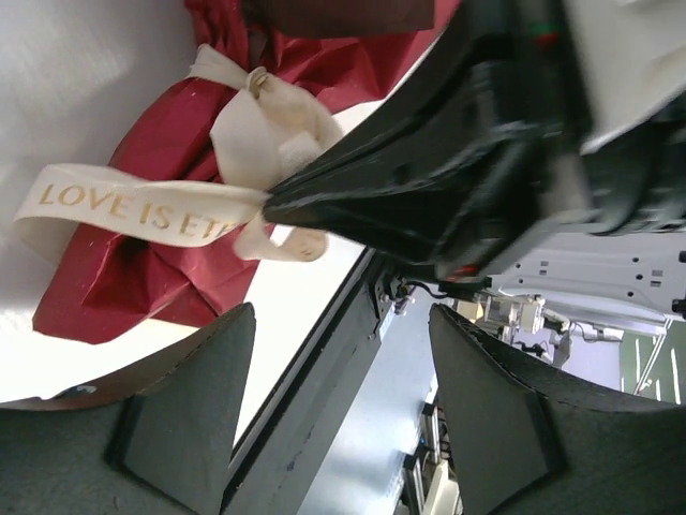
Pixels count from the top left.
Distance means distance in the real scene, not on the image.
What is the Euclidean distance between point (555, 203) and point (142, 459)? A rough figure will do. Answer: Around 11 cm.
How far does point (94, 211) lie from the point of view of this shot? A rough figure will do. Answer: It's about 17 cm away.
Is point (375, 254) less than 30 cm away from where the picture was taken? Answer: no
